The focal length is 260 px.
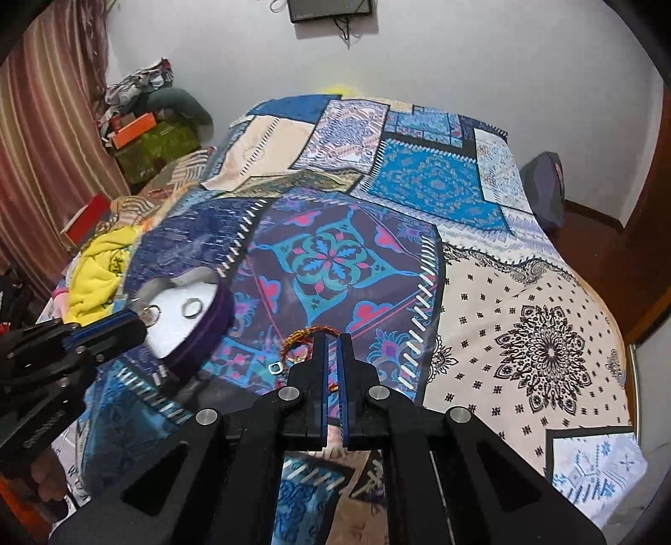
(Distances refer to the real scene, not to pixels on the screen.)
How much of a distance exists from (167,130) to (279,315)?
164.8 cm

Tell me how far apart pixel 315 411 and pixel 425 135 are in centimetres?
62.7

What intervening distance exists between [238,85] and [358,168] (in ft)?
4.220

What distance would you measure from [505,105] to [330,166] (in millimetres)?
1167

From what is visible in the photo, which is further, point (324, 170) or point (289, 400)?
point (324, 170)

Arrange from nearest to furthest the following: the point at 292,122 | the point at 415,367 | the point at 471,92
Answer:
1. the point at 415,367
2. the point at 292,122
3. the point at 471,92

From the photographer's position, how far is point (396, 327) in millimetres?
209

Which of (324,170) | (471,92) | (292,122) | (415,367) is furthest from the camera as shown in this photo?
(471,92)

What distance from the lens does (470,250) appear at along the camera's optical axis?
0.263 metres

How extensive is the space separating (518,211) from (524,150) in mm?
1110

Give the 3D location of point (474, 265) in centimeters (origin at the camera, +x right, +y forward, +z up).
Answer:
(13.8, 23.4, 0.8)

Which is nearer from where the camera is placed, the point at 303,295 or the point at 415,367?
the point at 415,367

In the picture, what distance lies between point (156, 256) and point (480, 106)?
1.458 meters

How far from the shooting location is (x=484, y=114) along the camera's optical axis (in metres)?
1.003

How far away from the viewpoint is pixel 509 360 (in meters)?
0.156

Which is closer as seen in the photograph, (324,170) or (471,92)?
(324,170)

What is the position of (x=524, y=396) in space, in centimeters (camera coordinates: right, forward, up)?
(12.9, 12.6, -8.2)

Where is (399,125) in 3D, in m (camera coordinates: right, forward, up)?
(0.159, 0.552, 0.358)

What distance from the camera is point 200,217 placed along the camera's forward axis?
30.8cm

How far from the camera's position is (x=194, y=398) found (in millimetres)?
174

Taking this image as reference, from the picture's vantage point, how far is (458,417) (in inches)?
2.61

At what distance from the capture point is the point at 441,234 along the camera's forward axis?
11.83 inches

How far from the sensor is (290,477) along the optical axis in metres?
0.134
